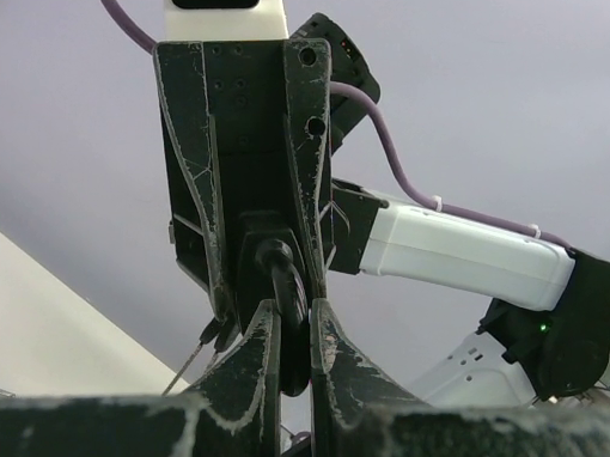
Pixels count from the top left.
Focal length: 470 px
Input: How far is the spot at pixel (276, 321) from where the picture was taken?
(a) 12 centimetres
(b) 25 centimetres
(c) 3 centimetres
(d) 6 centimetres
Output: a
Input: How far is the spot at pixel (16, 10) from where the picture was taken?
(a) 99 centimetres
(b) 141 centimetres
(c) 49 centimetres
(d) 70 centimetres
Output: d
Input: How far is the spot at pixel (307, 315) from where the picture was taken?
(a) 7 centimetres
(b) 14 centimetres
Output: b
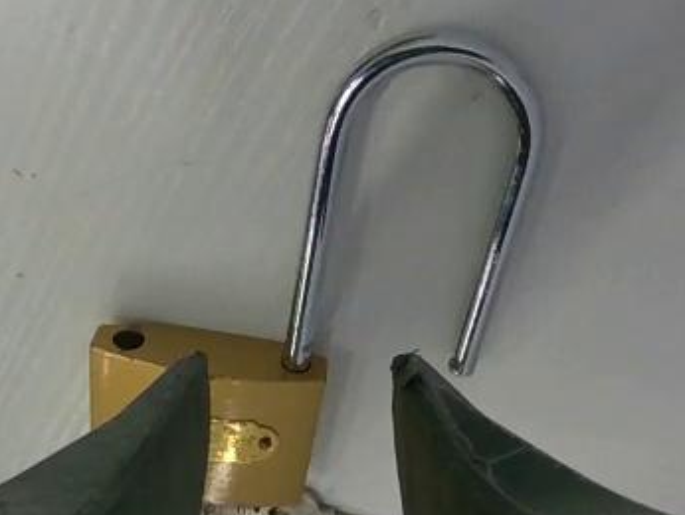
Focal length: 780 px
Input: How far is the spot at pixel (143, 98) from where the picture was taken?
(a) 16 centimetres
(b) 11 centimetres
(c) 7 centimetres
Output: a
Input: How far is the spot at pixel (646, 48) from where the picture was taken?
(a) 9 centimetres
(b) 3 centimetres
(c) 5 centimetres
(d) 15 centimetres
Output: d
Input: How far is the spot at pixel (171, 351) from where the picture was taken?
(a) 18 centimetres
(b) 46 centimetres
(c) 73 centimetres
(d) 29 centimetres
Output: a
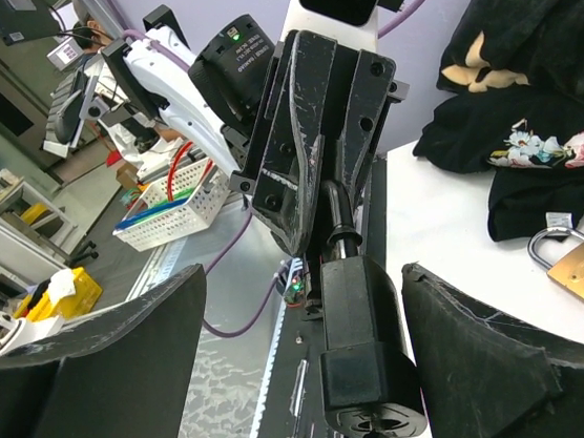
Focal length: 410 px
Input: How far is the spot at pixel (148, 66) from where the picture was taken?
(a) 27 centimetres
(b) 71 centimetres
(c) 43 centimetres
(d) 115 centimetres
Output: c
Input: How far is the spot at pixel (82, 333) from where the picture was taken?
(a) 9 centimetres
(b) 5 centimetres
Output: a
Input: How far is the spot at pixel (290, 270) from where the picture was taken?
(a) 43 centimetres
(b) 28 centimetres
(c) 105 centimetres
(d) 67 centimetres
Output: d
